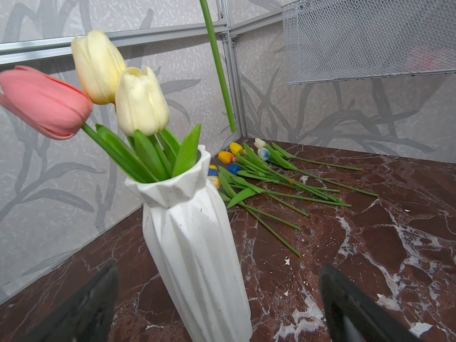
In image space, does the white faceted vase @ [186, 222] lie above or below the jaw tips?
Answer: above
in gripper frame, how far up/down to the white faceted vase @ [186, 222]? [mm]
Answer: 26 mm down
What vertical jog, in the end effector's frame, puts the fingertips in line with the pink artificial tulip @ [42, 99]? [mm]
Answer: 63 mm up
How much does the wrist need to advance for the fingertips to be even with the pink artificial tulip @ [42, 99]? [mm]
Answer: ~61 mm
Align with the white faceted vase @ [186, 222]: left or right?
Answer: left
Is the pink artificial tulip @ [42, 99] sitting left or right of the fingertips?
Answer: left
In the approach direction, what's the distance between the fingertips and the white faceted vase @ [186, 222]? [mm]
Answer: ~62 mm
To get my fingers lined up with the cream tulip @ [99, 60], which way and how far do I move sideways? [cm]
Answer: 7.5 cm left
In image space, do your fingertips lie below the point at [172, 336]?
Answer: no
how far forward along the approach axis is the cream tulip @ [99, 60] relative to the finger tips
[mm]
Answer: ~84 mm
